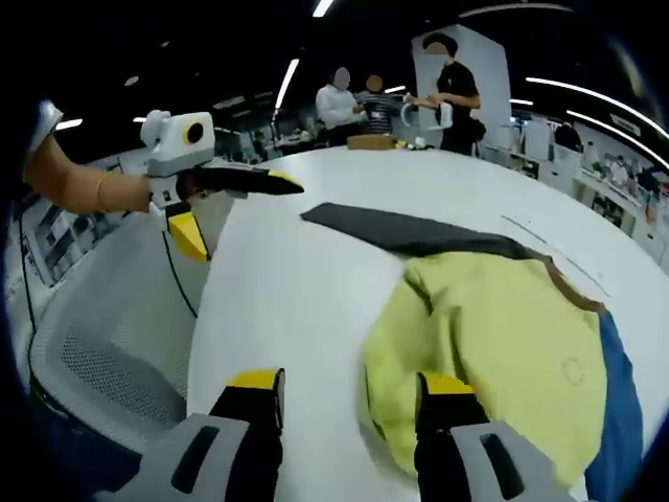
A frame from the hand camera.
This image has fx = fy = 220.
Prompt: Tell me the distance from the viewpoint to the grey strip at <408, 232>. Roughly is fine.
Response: The distance from the camera to the grey strip at <408, 232> comes out to 0.33 m.

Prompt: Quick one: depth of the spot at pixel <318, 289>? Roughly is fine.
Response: In camera coordinates, the spot at pixel <318, 289> has a depth of 0.26 m.

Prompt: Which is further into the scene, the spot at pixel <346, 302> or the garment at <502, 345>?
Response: Of the two, the spot at pixel <346, 302> and the garment at <502, 345>, the farther is the spot at pixel <346, 302>.

